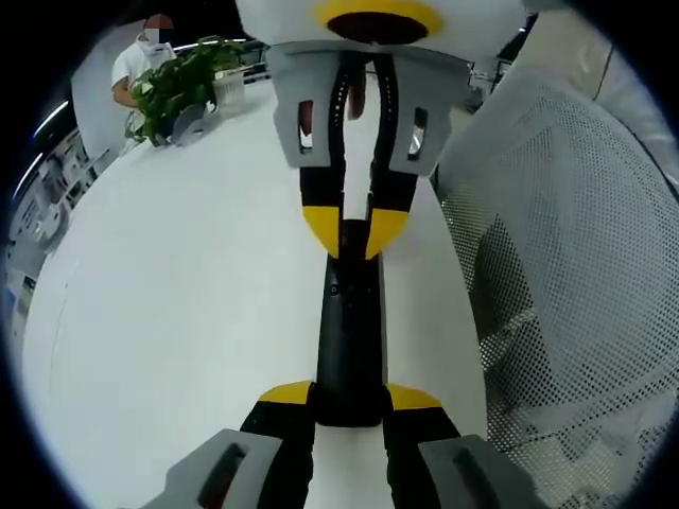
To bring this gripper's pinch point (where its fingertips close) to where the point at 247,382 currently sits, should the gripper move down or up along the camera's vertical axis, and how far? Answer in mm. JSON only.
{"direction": "down", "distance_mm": 19}

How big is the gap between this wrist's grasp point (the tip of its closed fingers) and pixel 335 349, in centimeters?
1.0

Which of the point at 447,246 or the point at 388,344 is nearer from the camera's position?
the point at 388,344

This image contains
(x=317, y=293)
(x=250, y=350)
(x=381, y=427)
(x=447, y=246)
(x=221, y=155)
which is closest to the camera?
(x=381, y=427)

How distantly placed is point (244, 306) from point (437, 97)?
173 millimetres

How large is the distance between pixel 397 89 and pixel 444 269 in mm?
140

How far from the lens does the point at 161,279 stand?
15.6 centimetres

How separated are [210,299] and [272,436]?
131mm

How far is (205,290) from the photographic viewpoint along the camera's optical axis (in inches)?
6.07

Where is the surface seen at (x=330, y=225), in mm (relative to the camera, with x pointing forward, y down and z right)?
(125, -27, -12)

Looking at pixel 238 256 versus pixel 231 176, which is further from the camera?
pixel 231 176

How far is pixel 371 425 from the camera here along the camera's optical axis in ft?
0.343

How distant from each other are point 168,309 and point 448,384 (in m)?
0.224

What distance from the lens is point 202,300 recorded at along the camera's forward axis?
0.149 metres

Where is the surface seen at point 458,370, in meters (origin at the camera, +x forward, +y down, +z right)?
(0.129, 0.066, 0.072)

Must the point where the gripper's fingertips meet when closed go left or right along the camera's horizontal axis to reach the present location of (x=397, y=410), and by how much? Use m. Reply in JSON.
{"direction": "right", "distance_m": 0.021}

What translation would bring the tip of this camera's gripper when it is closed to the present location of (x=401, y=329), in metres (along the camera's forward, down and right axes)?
(0.022, -0.013, 0.036)

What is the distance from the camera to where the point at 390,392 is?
0.092 meters

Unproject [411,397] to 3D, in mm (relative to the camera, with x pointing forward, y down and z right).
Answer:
(87, 55, 26)

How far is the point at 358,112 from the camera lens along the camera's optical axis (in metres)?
0.108

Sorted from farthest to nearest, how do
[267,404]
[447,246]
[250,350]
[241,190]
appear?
[241,190] > [447,246] > [250,350] > [267,404]

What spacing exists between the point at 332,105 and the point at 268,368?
0.149m

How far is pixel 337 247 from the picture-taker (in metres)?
0.140

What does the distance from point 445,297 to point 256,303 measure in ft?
0.461

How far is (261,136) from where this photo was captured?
0.320 m

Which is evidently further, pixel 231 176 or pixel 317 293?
pixel 231 176

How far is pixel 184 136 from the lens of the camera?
0.325 m
